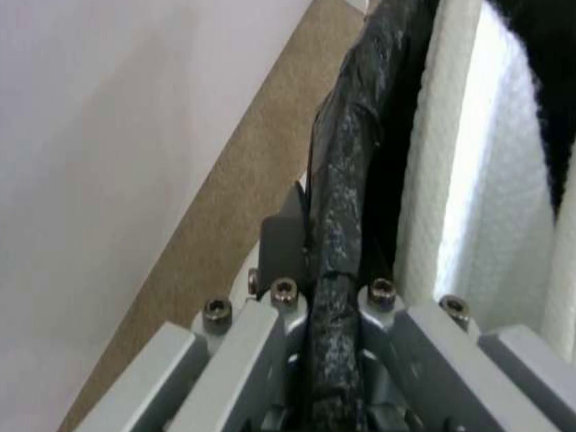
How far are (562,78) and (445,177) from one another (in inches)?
3.22

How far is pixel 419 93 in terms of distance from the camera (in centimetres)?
13.5

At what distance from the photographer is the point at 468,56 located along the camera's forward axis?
0.414 ft

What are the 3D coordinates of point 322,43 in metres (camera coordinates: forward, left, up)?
(0.756, -0.078, 0.292)

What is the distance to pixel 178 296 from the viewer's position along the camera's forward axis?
1.594 feet

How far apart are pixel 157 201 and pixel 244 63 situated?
228 mm

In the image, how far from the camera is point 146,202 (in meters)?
0.413

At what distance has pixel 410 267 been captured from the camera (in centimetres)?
12.6

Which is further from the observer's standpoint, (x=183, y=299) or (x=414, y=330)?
(x=183, y=299)

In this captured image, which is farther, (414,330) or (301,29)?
(301,29)

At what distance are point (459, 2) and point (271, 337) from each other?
120 mm

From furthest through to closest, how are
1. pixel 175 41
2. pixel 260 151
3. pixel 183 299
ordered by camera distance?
1. pixel 260 151
2. pixel 183 299
3. pixel 175 41

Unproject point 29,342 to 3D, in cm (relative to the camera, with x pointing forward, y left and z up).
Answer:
(30.9, 24.2, -8.9)

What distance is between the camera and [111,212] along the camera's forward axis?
350 millimetres

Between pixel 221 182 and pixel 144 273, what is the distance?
0.169 meters

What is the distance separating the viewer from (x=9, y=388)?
12.07 inches

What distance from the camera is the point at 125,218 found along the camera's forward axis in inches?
15.09

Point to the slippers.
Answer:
(480, 170)
